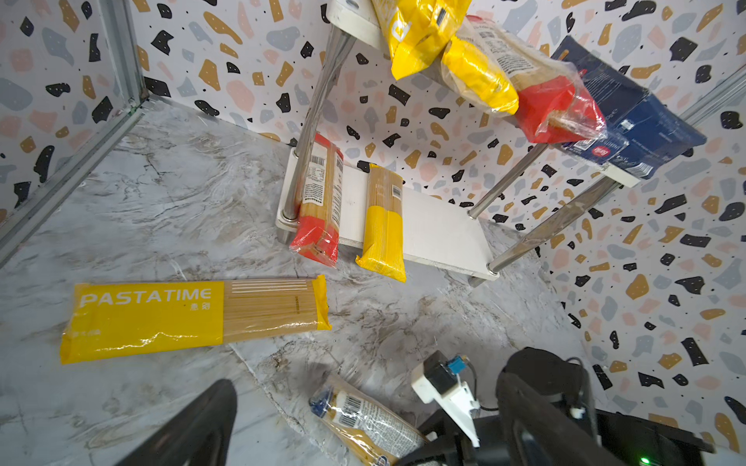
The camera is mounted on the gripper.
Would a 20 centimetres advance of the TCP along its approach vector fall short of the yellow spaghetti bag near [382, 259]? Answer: yes
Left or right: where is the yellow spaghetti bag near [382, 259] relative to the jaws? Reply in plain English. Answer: The side of the gripper that the yellow spaghetti bag near [382, 259] is on is the right.
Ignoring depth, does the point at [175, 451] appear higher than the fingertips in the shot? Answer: No.
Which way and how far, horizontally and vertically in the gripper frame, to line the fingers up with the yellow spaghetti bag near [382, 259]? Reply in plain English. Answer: In the tool frame, pointing the fingers straight at the yellow spaghetti bag near [382, 259] calls for a shift of 2.8 centimetres to the right and 12.8 centimetres down.
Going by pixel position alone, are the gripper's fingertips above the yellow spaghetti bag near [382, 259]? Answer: No.
